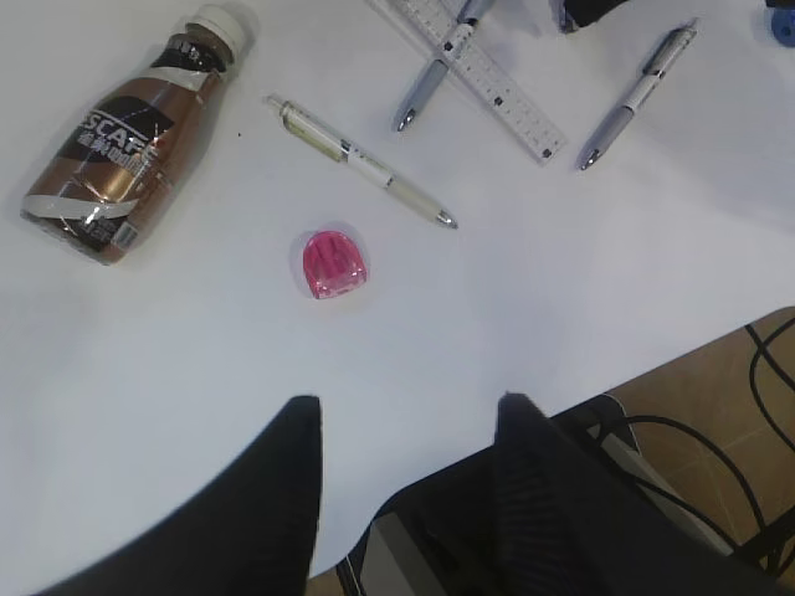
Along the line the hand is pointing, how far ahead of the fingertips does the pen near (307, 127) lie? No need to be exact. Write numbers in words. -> three hundred five millimetres
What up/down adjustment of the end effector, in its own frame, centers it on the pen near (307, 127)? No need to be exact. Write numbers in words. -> up by twenty-one millimetres
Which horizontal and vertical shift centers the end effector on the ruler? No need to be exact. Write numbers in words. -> right by eighteen millimetres; up by eighty-seven millimetres
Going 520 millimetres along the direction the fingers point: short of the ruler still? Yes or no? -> no
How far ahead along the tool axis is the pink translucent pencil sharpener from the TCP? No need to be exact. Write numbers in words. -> two hundred fifty-eight millimetres
